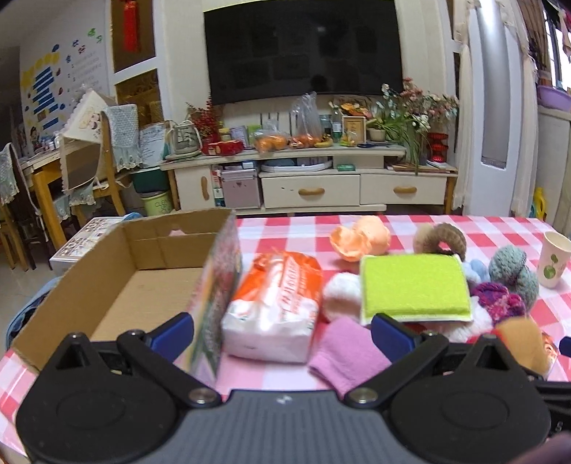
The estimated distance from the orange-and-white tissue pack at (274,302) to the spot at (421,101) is 1636 mm.
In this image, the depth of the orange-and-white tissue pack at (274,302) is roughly 257 mm.
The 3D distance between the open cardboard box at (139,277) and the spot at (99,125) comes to 1372 mm.
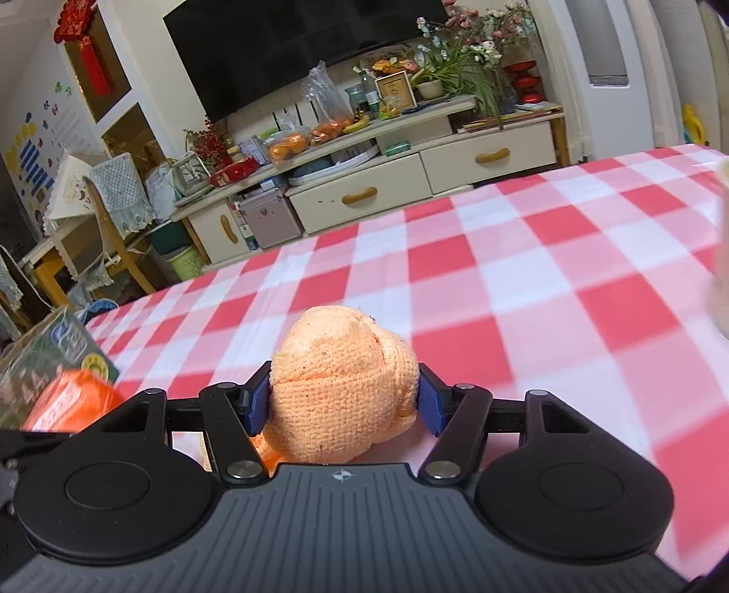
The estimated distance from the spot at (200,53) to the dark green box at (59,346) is 1540 mm.
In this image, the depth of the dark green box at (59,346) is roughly 243 mm.
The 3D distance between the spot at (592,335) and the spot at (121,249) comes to 1809 mm.
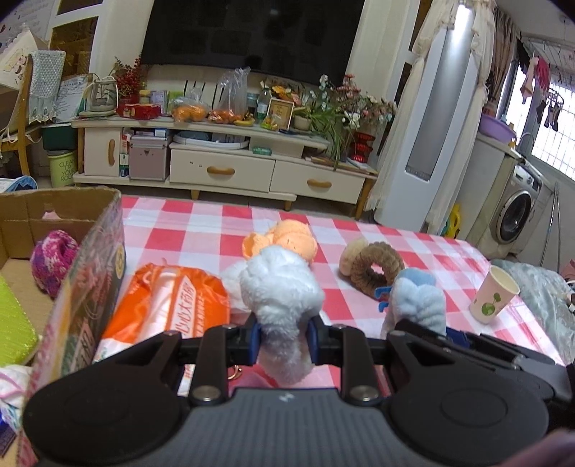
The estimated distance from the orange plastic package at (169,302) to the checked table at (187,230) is 223 mm.
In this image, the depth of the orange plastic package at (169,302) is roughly 179 mm.
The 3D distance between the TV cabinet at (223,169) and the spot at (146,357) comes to 1295 mm.
